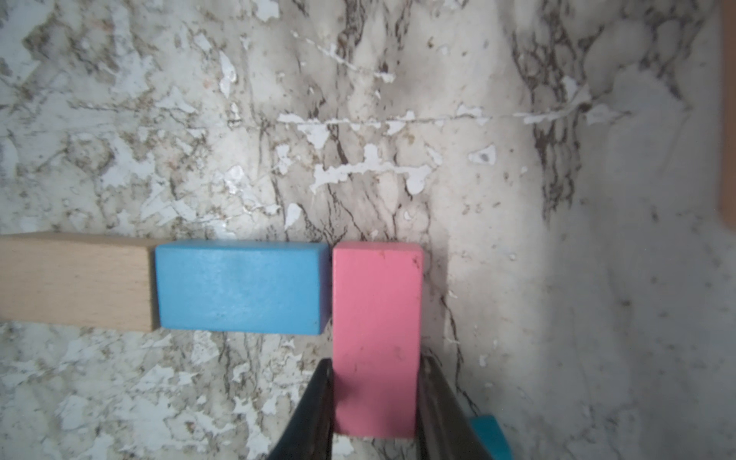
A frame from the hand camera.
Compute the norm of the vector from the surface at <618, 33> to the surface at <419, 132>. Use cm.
About 7.2 cm apart.
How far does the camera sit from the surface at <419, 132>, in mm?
About 93 mm.
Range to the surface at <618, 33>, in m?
0.087 m.
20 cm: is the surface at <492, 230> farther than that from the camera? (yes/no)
no
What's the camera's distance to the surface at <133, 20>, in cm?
The depth is 9.4 cm.
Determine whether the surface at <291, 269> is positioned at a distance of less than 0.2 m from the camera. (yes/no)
yes
